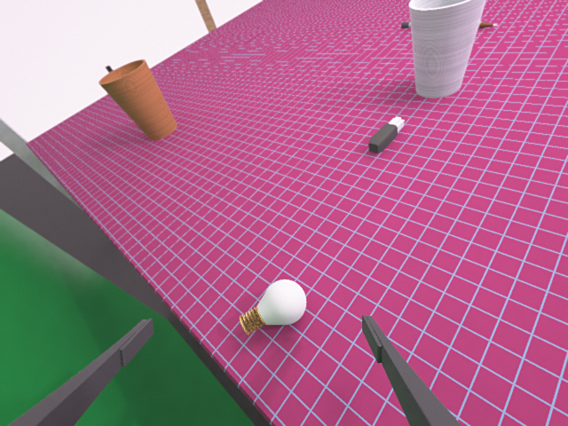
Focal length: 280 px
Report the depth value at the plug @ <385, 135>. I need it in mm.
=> Roughly 275 millimetres
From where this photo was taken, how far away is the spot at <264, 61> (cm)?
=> Roughly 56.1 centimetres
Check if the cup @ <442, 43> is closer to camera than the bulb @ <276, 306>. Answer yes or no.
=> No
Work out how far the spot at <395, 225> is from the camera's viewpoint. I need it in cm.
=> Roughly 22.1 centimetres
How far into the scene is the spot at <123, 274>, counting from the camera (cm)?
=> Roughly 142.9 centimetres
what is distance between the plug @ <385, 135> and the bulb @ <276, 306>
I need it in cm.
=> Roughly 19.7 centimetres
